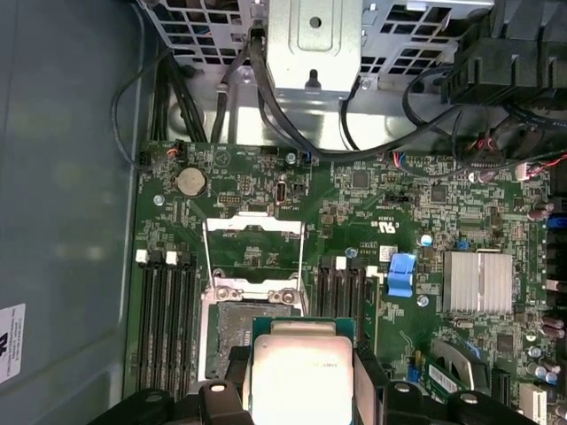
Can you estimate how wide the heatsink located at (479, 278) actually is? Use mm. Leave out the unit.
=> 48
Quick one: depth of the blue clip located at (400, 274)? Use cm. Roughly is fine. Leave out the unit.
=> 25
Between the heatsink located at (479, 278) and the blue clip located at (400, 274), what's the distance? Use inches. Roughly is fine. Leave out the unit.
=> 2
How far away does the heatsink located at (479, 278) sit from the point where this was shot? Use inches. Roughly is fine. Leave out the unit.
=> 10
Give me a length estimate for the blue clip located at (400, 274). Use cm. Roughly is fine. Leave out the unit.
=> 3
